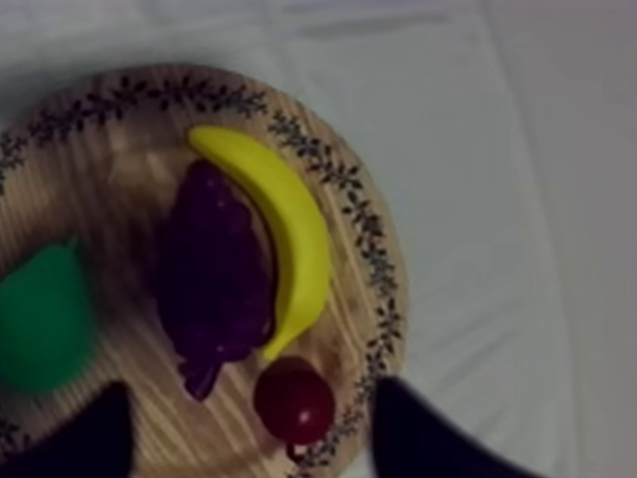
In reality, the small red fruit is 47 mm wide.
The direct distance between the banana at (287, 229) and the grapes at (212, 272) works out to 54 mm.
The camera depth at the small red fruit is 325 mm.
